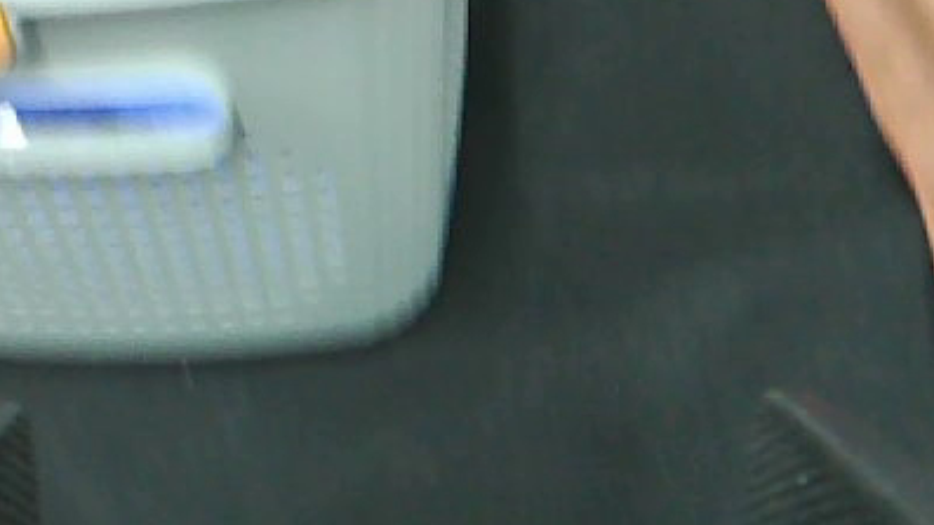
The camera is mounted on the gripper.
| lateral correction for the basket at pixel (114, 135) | Left |
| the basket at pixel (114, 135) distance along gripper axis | 21 cm |
